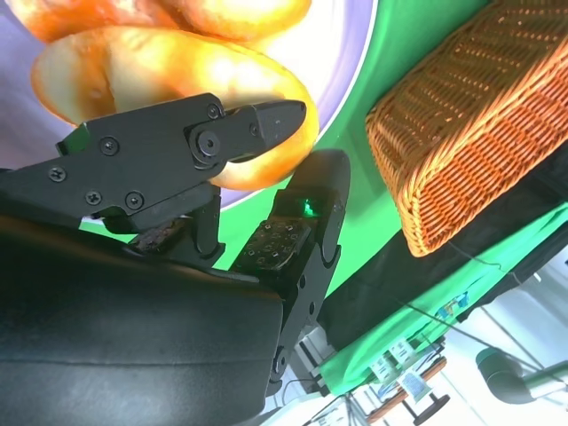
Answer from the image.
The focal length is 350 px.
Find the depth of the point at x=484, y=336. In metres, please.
Depth: 1.511m.
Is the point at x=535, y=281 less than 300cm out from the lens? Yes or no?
Yes.
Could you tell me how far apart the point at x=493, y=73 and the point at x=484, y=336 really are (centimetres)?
Looks like 161.1cm.
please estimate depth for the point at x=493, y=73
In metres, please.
The point at x=493, y=73 sits about 0.226m away.
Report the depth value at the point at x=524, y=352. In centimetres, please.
Maybe 143.8cm.
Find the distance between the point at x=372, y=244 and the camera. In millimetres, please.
The camera is 480mm from the point at x=372, y=244.
